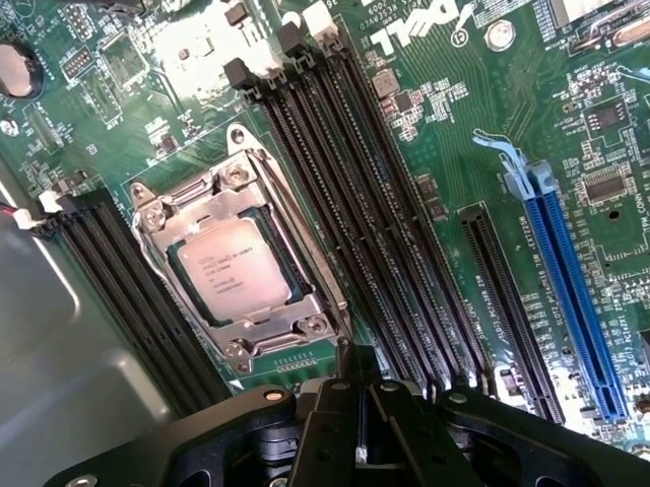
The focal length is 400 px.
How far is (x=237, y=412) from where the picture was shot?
9.7 cm

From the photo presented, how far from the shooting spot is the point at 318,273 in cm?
16.3

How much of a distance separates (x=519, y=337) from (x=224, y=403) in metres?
0.107

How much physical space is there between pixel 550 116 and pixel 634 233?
48 mm

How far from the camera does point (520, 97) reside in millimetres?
123

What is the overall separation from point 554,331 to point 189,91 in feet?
0.543

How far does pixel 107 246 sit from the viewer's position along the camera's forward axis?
0.189 m

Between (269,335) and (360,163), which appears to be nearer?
(360,163)

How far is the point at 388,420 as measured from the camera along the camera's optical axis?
9.3cm

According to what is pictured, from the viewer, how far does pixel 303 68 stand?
0.123 m

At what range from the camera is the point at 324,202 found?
148 mm

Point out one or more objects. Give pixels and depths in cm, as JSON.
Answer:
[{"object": "motherboard", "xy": [447, 113], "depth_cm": 13.1}, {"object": "cpu", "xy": [236, 275], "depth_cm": 16.8}]

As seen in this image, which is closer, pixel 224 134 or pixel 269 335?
pixel 224 134

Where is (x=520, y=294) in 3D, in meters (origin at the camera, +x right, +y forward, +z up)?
(0.072, 0.147, -0.017)

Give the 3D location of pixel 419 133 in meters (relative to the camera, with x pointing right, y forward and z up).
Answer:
(0.032, 0.136, 0.039)

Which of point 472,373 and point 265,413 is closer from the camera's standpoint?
point 265,413

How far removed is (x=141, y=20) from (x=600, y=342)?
0.200 m

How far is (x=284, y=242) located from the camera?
158 mm
